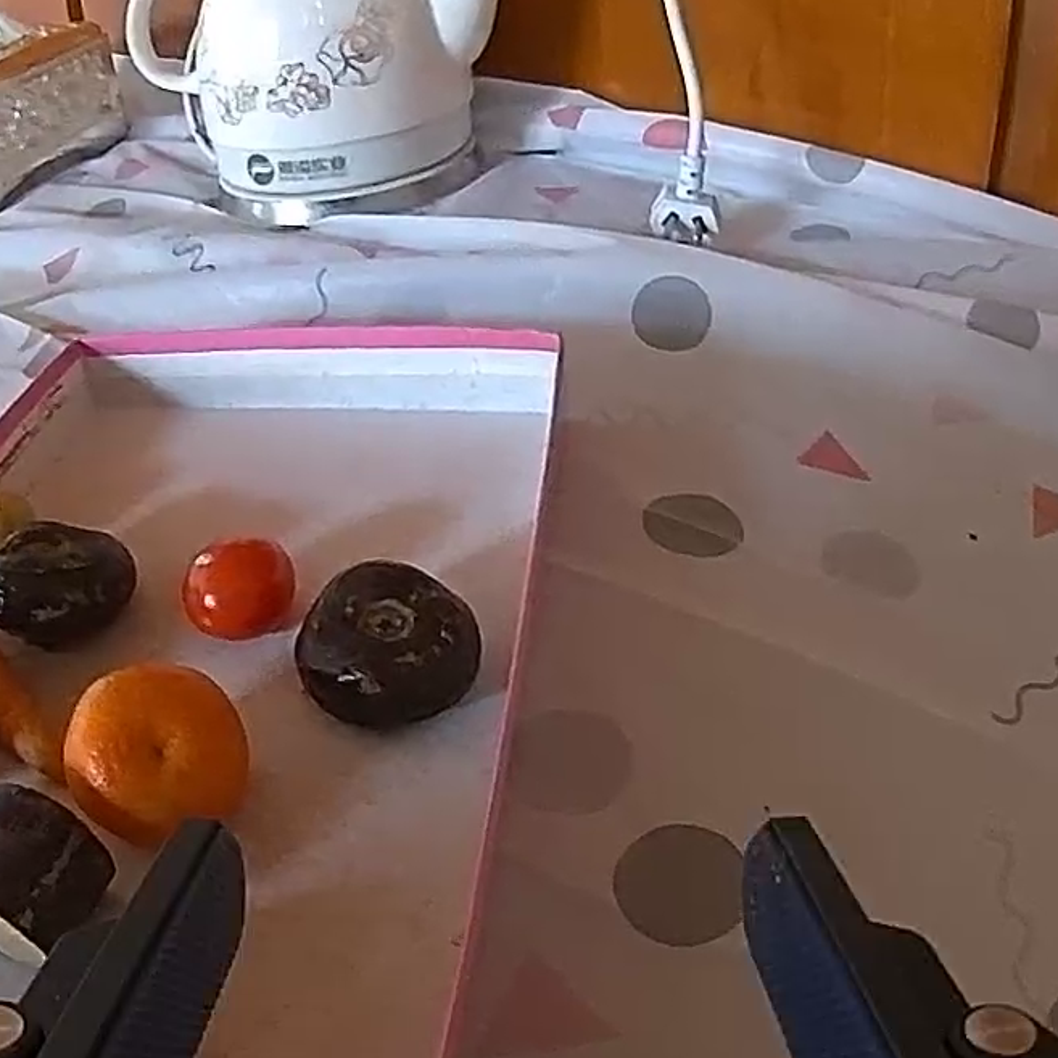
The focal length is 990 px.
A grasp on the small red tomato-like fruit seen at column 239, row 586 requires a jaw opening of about 3 cm.
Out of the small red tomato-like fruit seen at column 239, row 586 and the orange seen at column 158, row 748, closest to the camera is the orange.
